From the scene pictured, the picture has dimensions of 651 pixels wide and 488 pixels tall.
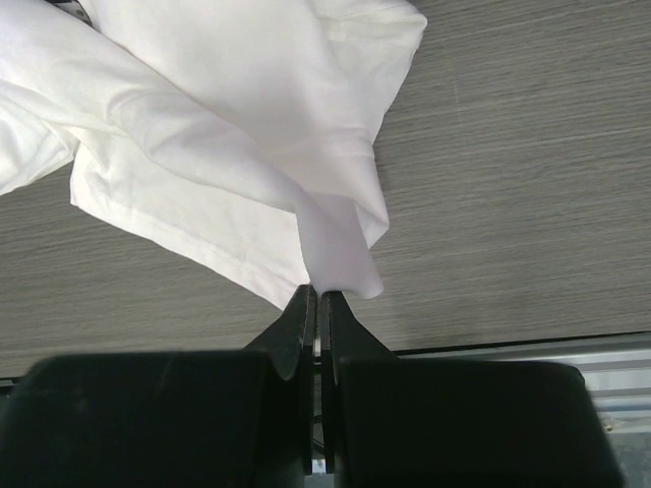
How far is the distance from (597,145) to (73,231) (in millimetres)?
366

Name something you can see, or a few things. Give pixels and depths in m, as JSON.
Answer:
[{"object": "white cloth", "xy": [223, 131], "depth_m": 0.238}]

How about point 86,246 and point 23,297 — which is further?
point 23,297

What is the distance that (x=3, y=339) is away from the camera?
1.167ft

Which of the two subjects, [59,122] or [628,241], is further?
[628,241]

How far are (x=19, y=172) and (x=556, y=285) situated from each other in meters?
0.39

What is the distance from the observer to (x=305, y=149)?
24.4cm

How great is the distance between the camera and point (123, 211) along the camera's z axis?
287 millimetres

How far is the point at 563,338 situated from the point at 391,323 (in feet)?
0.43

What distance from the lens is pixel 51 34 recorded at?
0.687 ft

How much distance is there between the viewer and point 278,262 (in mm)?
296

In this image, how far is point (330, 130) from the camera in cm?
24.0

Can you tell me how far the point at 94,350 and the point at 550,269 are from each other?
0.38 meters

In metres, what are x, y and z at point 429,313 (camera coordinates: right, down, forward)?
(0.079, 0.054, 0.305)

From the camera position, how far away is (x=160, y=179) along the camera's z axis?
274mm

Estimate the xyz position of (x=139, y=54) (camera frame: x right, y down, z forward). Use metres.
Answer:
(-0.105, -0.106, 0.221)

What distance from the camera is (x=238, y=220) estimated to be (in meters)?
0.28

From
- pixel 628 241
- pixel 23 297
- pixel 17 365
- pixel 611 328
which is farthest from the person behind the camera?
pixel 17 365
